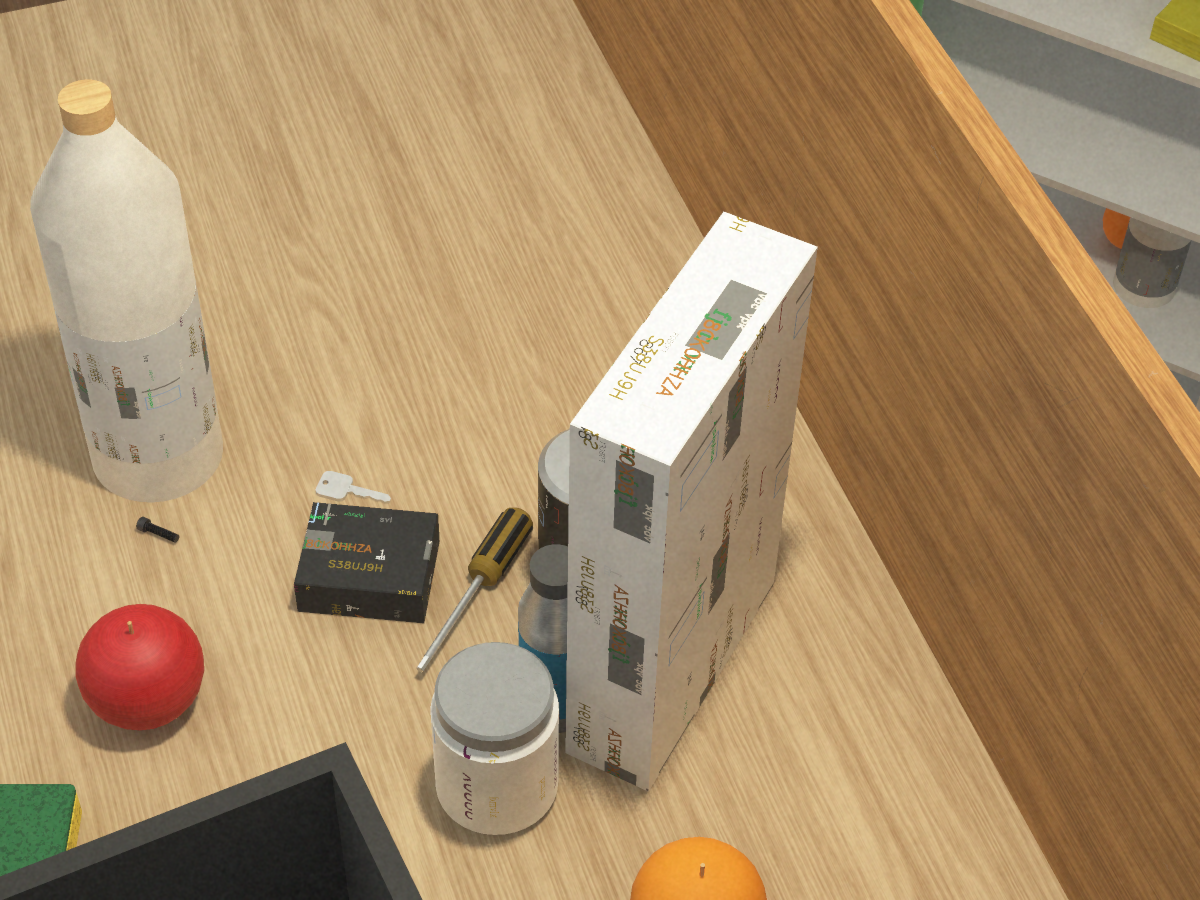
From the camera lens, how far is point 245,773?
1.33m

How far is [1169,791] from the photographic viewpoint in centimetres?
112.5

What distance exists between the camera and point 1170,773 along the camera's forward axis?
3.672ft

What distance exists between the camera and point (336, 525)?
1.42 m

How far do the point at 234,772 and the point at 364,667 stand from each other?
0.11 meters

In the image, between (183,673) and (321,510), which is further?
(321,510)

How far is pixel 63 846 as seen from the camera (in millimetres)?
1265

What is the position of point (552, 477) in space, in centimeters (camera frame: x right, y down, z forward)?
(-2.8, 1.6, 132.8)

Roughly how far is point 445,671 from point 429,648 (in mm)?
122

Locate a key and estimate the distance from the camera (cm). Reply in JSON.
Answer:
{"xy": [344, 488], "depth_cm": 147.3}

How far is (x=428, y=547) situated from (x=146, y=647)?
195mm

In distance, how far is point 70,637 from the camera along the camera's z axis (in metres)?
1.39

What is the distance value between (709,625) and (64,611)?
1.366 ft

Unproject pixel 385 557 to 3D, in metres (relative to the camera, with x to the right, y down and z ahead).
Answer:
(-0.136, 0.068, 1.401)

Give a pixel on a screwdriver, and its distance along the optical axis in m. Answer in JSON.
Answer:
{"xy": [488, 565], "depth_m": 1.411}

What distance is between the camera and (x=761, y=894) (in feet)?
4.02

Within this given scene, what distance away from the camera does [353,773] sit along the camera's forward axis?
1077 mm

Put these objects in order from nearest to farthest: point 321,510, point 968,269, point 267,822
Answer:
point 267,822 < point 968,269 < point 321,510

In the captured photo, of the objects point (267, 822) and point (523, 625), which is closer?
point (267, 822)
